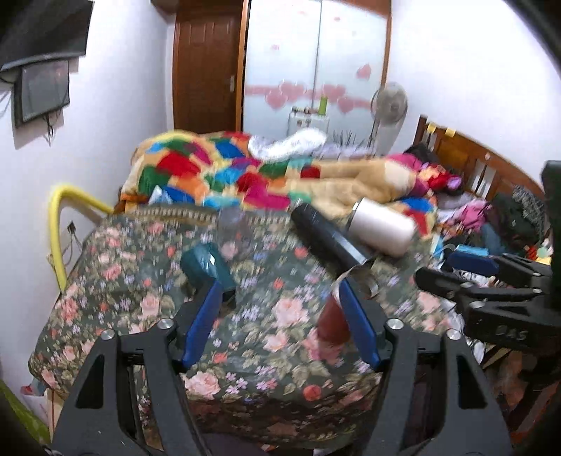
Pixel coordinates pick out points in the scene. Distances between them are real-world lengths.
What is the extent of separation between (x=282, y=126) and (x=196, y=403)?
7.342ft

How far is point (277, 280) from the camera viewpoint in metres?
0.36

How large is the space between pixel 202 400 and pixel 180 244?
1.019 feet

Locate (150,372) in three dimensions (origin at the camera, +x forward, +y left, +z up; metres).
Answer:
(0.047, 0.041, -0.046)

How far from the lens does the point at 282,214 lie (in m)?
0.63

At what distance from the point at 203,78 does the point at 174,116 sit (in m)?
0.62

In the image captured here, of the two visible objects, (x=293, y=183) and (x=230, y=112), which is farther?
(x=230, y=112)

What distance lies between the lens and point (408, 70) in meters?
1.36

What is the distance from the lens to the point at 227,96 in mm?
2242

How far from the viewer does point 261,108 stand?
6.297ft

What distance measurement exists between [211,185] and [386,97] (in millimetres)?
1652

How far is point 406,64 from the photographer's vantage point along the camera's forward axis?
4.439 ft

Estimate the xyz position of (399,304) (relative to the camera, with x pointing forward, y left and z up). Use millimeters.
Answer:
(326, -213, -139)

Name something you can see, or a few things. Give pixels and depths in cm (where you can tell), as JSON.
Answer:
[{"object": "clear glass", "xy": [233, 225]}, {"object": "colourful quilt", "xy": [224, 165], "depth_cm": 92.3}, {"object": "yellow pipe", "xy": [56, 232]}]

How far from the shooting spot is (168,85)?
2.02m

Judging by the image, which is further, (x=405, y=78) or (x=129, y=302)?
(x=405, y=78)

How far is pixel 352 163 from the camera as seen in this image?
81.2cm

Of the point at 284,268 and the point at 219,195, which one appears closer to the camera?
the point at 284,268
